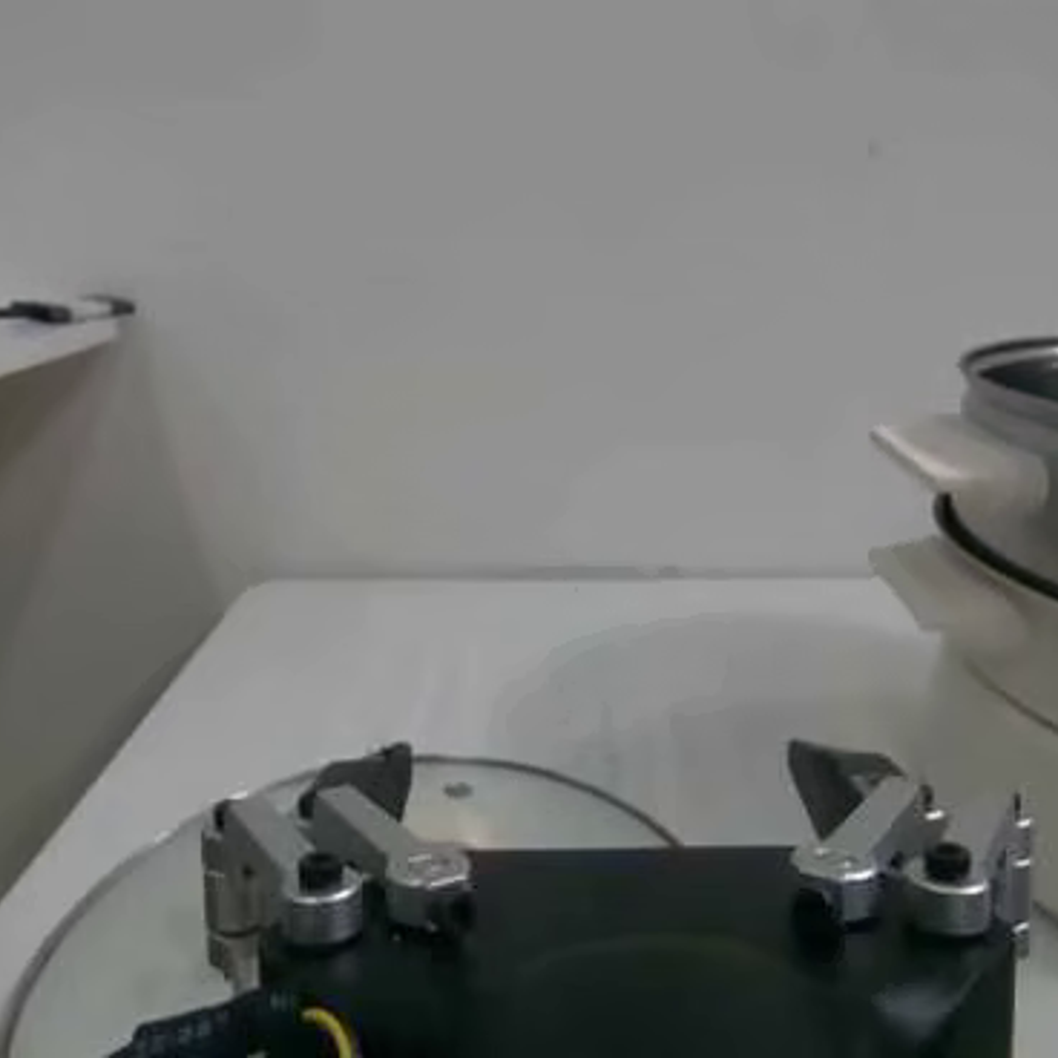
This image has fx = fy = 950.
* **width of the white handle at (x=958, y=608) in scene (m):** 0.034
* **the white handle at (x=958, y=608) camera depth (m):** 0.388
